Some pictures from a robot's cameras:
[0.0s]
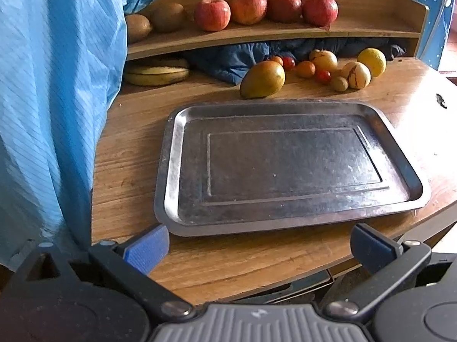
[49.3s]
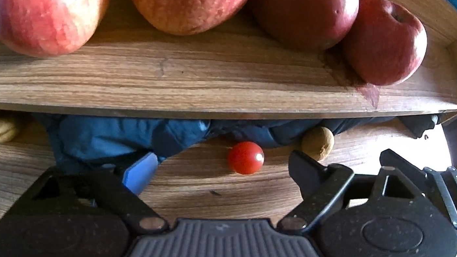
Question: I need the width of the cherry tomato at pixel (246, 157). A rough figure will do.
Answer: 1 inch

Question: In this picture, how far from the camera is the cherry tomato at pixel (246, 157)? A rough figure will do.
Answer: 6 inches

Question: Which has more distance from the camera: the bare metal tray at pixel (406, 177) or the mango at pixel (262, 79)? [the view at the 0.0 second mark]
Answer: The mango

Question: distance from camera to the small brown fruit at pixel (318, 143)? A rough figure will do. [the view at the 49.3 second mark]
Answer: 7 inches

